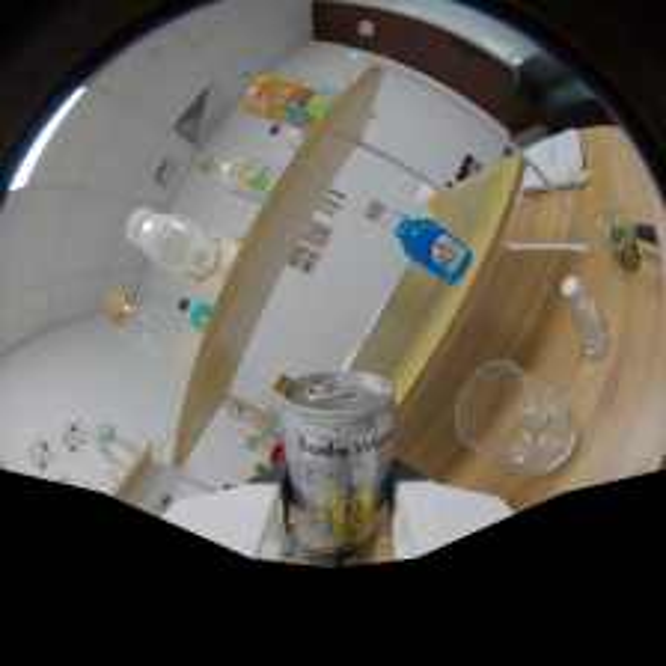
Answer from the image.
delta depth the spot at pixel column 361, row 295 vs the spot at pixel column 251, row 313?
A: 172.1 cm
B: 85.8 cm
A: 172.1 cm

delta depth the spot at pixel column 212, row 179 vs the spot at pixel column 402, row 236?
A: 153.8 cm
B: 330.6 cm
C: 71.6 cm
A: 153.8 cm

delta depth the spot at pixel column 197, row 200 vs the soda can near column 340, row 465?
A: 366.4 cm
B: 169.0 cm
B: 169.0 cm

delta depth the spot at pixel column 319, row 307 vs the spot at pixel column 159, row 334?
A: 111.3 cm
B: 182.1 cm
B: 182.1 cm

Using depth, how far is the soda can near column 340, row 465 from the spot at pixel column 159, row 334?
A: 43.1 cm
B: 21.6 cm
B: 21.6 cm

